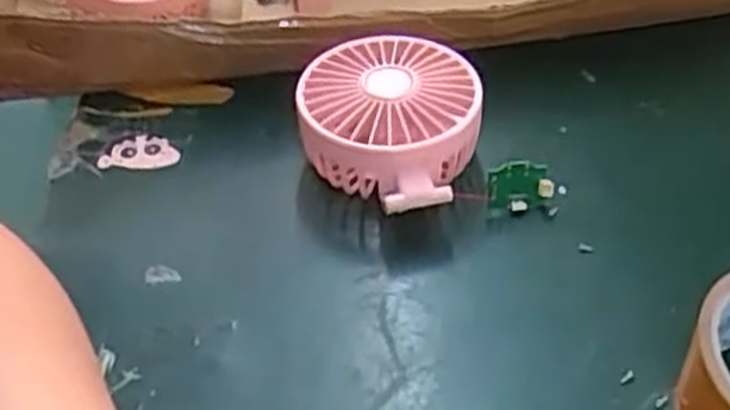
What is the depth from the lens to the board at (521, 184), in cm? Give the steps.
Edges: (486, 185), (555, 185)
Actual size across the view: about 3.2 cm
Size in pixels = 555 - 486 = 69 px
Focal length: about 890 px
Depth = focal length * actual size / size in pixels = 890 * 3.2 / 69 = 41.3 cm
